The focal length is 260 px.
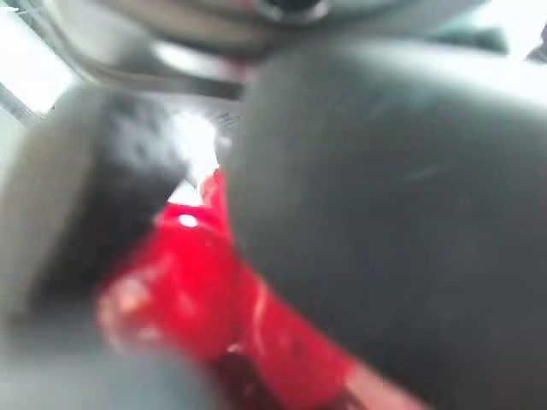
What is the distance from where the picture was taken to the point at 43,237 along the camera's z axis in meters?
0.072

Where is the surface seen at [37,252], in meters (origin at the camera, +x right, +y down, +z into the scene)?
(-0.071, 0.011, 0.073)

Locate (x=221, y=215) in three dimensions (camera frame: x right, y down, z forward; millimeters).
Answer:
(-21, 1, 83)

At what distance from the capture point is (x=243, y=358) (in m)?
0.085

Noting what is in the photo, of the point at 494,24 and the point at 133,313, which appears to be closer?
the point at 494,24

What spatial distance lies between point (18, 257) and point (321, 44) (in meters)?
0.097

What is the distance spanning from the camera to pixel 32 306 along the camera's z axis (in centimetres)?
7.4

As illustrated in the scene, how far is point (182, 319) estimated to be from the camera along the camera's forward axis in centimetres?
8.7

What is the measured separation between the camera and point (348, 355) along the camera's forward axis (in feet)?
0.204

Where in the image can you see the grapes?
(214,300)

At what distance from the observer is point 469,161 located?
0.149 ft

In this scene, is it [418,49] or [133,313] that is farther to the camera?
[133,313]

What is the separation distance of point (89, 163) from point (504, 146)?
0.253 ft

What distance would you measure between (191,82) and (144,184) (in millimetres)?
29

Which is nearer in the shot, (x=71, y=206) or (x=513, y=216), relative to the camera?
(x=513, y=216)

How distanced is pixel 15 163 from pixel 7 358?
0.173 ft

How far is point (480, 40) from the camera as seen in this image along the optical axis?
0.042m

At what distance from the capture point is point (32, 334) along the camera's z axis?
0.068 meters
